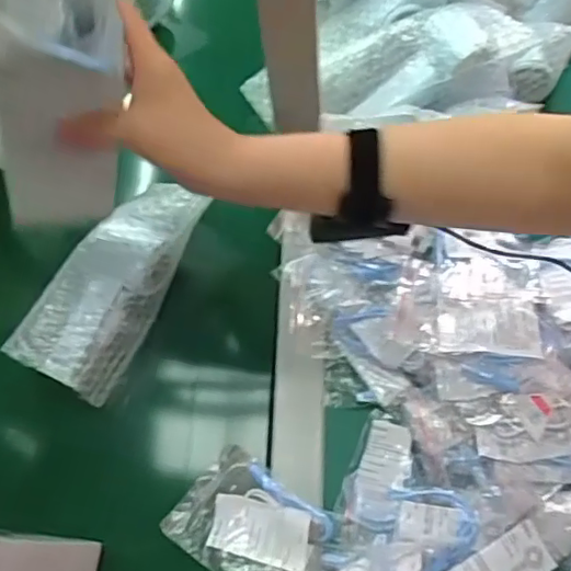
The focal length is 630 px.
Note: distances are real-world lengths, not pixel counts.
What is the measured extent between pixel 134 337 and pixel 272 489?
0.172 meters

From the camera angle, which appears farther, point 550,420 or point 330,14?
point 330,14

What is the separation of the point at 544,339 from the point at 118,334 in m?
0.347

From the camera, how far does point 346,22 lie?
60.5 centimetres

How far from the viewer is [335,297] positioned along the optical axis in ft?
1.802

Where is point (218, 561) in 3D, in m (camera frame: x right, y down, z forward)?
(-0.051, 0.212, 0.486)

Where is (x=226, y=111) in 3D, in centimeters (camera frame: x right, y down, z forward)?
(-7.8, -23.1, 83.6)

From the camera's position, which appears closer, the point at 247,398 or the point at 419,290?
the point at 419,290

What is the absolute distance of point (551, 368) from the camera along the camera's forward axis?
48.8cm

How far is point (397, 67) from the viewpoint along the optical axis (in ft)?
1.897

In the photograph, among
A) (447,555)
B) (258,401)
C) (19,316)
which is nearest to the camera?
(447,555)

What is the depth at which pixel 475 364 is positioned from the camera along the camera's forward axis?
48.5 cm

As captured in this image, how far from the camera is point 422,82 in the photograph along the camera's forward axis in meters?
0.570

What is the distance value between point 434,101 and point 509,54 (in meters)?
0.073

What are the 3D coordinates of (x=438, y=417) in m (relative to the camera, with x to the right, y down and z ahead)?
(0.121, 0.104, 0.499)

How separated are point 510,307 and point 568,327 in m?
0.050

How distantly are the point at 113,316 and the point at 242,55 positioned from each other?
1.373 ft

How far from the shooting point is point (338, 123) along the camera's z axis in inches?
21.06

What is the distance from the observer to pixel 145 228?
21.51 inches

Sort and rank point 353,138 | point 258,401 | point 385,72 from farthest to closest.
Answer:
point 258,401 → point 385,72 → point 353,138

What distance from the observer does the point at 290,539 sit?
0.481m

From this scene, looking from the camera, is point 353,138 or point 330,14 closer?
point 353,138

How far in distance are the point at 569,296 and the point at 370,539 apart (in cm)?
25.4
